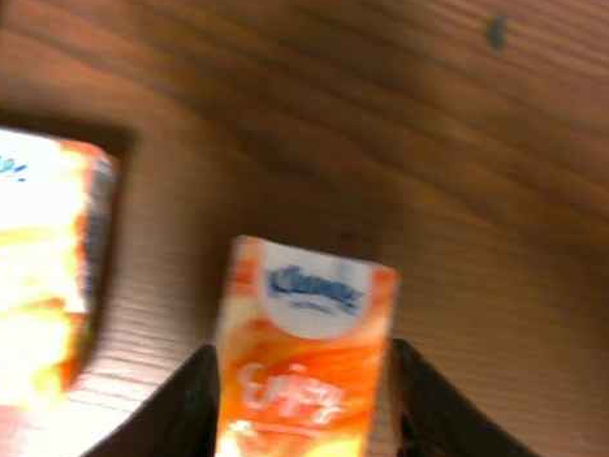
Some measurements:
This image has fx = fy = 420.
please estimate depth for the spot at (143, 162)
[cm] Answer in JSON.
=> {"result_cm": 14.5}
At what distance from the camera does the spot at (510, 182) appear in cm? Answer in JSON.
=> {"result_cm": 17.4}
Depth estimate for the spot at (381, 166), please. [cm] Answer in JSON.
=> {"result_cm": 16.2}
What's the spatial distance between the spot at (367, 167) and the spot at (186, 397) in cm? Answer in JSON.
=> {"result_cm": 11.3}
Is the spot at (554, 320) set back farther from the camera than the spot at (186, 397)? Answer in JSON.
=> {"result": true}
Is the spot at (267, 257) less than 30 cm from the camera? Answer in JSON.
=> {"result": true}
I want to know how far the spot at (367, 167) is from the camera. [cm] Answer in JSON.
=> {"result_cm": 16.1}
How far is it from the spot at (381, 166) over to the spot at (267, 257) in cm? Answer in JSON.
=> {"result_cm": 6.6}
